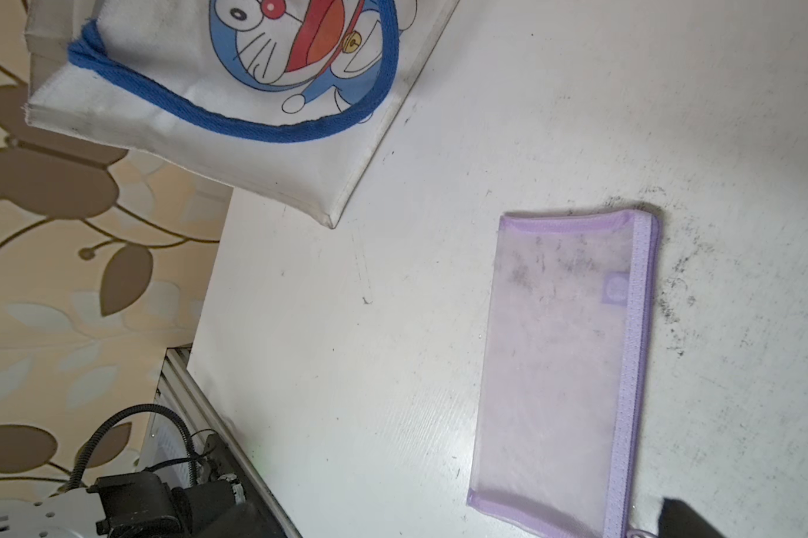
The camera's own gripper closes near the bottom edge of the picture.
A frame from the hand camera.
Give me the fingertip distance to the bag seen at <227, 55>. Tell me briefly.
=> 31.6 cm in a straight line.
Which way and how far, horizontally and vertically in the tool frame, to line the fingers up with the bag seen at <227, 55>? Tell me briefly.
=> Shift 15.8 cm left and 10.9 cm up.
